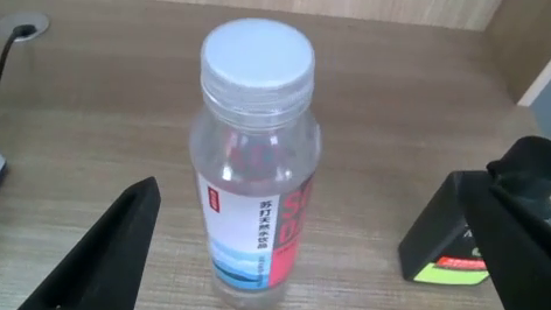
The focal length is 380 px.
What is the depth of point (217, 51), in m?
0.13
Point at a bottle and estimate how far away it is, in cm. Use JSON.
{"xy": [256, 138], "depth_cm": 14.4}
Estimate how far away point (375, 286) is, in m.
0.30
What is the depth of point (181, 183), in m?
0.35
